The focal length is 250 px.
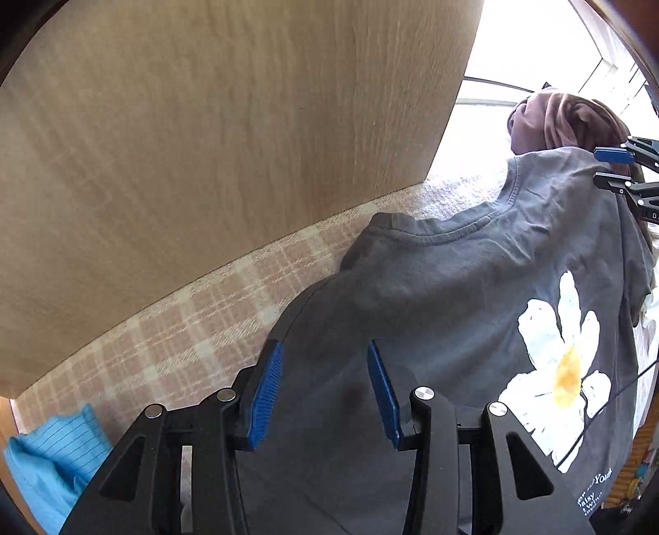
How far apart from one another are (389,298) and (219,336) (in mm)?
107

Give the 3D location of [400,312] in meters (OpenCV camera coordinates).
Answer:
(0.044, 0.021, 0.148)

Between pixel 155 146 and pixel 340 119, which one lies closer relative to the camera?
pixel 155 146

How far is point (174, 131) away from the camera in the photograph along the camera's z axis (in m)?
0.07

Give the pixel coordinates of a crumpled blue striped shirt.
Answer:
(50, 457)

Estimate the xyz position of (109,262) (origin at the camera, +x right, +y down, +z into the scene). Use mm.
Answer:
(-115, -8, 97)

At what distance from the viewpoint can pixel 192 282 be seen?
0.15 m

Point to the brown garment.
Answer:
(569,119)

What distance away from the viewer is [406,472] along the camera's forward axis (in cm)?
11.1

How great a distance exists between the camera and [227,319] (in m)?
0.15

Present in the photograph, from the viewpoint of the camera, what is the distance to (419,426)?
63 mm

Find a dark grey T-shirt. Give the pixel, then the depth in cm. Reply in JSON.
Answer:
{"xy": [453, 296], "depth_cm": 15.0}

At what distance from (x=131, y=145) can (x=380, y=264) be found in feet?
0.49

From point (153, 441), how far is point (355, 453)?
0.11 m

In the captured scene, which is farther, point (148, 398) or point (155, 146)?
point (148, 398)

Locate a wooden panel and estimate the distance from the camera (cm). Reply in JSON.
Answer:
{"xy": [206, 144], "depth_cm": 8.4}

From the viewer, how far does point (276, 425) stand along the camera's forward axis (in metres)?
0.13

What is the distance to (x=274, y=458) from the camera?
11.8 centimetres

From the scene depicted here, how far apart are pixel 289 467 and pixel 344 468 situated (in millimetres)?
32

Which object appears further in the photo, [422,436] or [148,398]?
[148,398]

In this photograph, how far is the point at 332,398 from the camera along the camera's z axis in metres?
0.13
